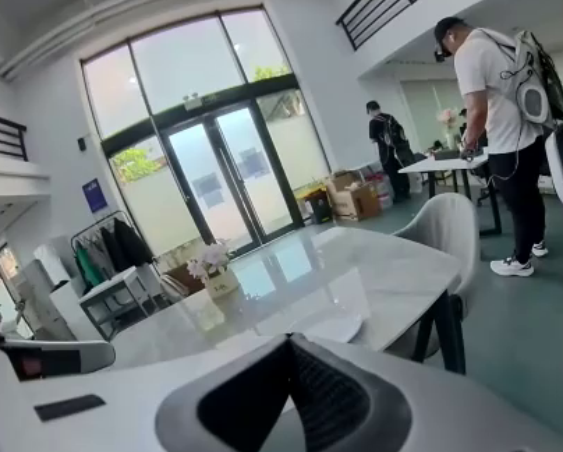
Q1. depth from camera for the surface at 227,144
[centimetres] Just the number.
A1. 328.5

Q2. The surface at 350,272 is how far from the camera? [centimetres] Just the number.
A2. 54.4

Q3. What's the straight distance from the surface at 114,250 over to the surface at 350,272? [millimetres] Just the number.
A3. 3066

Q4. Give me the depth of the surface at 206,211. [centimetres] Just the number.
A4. 330.5

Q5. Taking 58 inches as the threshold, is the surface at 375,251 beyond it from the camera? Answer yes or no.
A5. No.

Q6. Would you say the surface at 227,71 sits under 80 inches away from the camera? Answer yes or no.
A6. No.

